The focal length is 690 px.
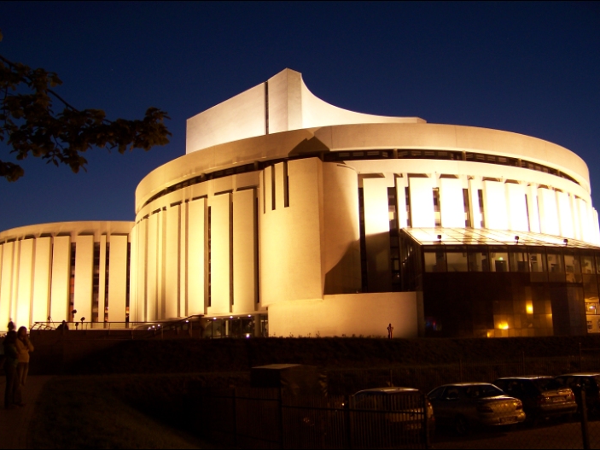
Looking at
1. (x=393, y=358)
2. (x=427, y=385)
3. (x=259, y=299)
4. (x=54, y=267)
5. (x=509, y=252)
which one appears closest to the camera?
(x=427, y=385)

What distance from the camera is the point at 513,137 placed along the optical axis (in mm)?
56000

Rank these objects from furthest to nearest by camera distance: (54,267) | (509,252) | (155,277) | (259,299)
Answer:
(54,267) > (155,277) > (259,299) > (509,252)

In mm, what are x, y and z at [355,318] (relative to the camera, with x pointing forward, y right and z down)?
(43733, 3521, 5910)

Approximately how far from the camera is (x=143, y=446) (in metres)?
14.0

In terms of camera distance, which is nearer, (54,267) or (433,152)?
(433,152)

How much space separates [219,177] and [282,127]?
7200 millimetres

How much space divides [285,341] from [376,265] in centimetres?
1722

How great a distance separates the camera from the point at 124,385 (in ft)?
78.0

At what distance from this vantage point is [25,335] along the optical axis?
55.6 feet

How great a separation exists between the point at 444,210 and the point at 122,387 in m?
33.3

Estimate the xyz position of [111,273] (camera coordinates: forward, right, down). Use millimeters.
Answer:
(75549, -20848, 5374)

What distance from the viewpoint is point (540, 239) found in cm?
4849

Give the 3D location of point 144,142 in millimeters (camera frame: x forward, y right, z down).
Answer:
(11592, -2632, -1403)

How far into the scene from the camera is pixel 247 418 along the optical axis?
1670 cm

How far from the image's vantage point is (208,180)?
57.4 meters

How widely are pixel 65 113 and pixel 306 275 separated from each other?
3545 cm

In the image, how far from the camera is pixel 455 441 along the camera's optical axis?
16795 mm

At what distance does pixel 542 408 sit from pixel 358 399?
5.12 m

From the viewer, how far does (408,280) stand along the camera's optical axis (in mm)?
46494

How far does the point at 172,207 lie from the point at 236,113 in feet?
36.9

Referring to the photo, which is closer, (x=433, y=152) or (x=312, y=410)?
(x=312, y=410)

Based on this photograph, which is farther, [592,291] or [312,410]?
[592,291]
